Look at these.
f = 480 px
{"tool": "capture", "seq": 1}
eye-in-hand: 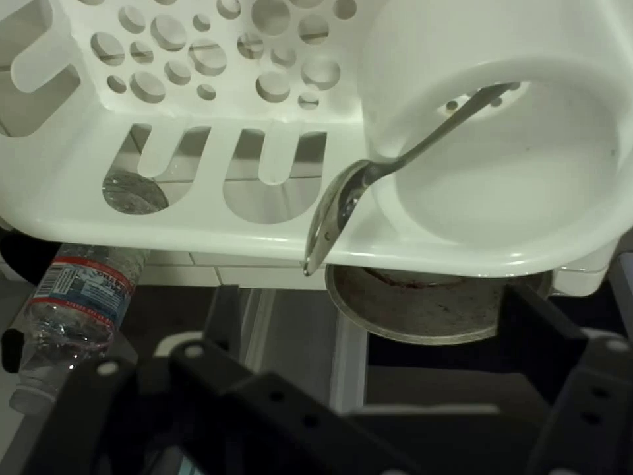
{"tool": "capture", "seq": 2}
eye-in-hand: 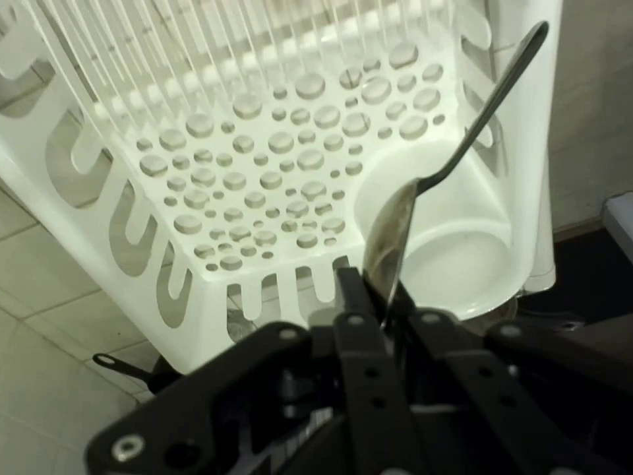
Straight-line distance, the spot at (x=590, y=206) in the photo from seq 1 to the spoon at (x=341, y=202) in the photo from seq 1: 122mm.
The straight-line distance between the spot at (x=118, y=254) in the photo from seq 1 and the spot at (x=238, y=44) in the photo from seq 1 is 172mm.
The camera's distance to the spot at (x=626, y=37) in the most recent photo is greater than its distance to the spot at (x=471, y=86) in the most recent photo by 1060mm.
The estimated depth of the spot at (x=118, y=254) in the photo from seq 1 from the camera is 349mm.
